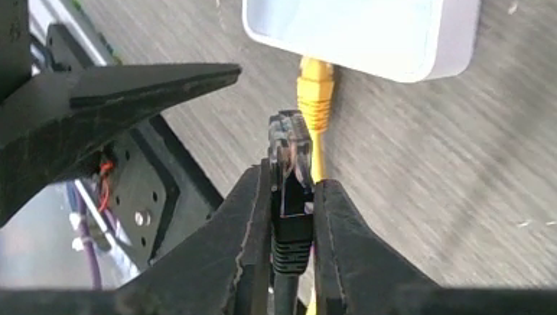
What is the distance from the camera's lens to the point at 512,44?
19.5 cm

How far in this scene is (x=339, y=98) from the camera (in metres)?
0.26

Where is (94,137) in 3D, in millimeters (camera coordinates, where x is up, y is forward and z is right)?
(7, 202, -59)

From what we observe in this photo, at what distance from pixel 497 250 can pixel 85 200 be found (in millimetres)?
351

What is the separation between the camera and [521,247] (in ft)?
0.68

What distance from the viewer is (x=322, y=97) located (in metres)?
0.25

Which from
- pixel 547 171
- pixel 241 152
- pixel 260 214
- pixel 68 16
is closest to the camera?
pixel 260 214

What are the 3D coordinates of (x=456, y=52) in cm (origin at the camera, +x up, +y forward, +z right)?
(3.5, 20.1, 5.9)

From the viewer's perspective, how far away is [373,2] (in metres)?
0.21

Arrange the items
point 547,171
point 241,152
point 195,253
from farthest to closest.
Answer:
point 241,152 → point 547,171 → point 195,253

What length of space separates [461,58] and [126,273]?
0.33 meters

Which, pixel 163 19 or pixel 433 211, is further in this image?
pixel 163 19

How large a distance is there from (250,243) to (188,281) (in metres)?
0.02

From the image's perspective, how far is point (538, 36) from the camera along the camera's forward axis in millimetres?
188

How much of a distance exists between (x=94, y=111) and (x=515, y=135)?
0.446 feet

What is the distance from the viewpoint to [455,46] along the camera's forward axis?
201 millimetres

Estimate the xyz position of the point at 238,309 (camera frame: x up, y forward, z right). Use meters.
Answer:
(-0.019, 0.081, -0.005)

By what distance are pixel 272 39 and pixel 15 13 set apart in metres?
0.10

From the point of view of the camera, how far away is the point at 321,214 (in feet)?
0.39

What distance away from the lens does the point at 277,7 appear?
24.8 centimetres

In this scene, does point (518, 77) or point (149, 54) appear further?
point (149, 54)

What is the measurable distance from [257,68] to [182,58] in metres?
0.07
